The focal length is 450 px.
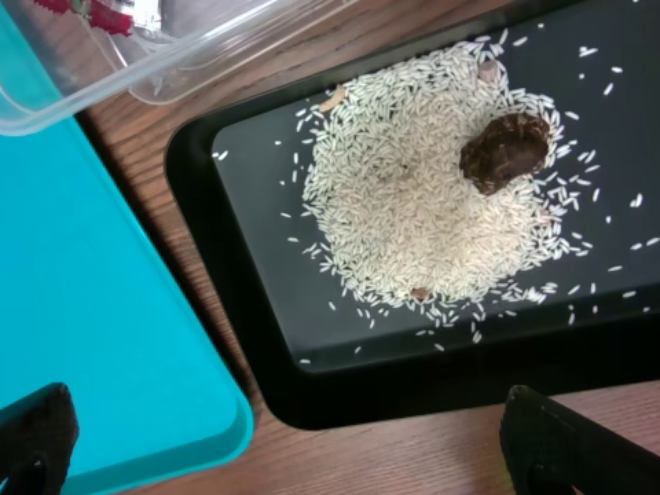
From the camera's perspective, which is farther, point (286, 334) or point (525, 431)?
point (286, 334)

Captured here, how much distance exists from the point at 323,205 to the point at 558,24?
137mm

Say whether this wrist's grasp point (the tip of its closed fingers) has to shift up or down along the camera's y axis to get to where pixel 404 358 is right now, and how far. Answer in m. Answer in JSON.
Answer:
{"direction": "down", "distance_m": 0.034}

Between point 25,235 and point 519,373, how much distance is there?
31.1 centimetres

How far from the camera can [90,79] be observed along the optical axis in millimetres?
231

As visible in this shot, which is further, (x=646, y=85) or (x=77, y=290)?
(x=77, y=290)

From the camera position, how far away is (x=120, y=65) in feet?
0.738

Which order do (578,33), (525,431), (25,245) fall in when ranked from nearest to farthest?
(525,431) < (578,33) < (25,245)

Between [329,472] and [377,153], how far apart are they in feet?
0.781

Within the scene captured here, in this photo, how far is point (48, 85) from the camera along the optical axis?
0.224m

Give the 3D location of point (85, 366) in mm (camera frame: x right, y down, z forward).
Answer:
(-178, 87, 309)

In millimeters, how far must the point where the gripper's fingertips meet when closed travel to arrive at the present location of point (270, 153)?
171

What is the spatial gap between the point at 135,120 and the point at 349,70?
121 millimetres

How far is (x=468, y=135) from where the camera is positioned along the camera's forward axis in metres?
0.227

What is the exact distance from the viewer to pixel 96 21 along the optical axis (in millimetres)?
182

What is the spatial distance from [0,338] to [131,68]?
28.3 centimetres

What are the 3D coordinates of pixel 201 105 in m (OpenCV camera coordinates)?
(-0.070, -0.077, 0.235)

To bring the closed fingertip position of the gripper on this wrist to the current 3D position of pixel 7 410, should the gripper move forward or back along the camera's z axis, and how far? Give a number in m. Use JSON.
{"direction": "back", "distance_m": 0.022}

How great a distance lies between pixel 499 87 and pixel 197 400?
27.3 cm

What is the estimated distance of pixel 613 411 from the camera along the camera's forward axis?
0.292 metres

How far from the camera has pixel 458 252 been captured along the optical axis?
24.9cm

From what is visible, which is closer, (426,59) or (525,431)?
(525,431)

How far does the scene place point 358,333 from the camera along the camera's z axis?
0.280 m

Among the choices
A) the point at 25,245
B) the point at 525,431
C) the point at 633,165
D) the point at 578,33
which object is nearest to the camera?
the point at 525,431

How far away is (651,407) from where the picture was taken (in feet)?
0.948

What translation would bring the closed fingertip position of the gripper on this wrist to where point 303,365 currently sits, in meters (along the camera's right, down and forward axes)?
(-0.008, 0.042, 0.198)

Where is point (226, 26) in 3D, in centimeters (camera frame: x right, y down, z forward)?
(-5.1, -10.8, 21.2)
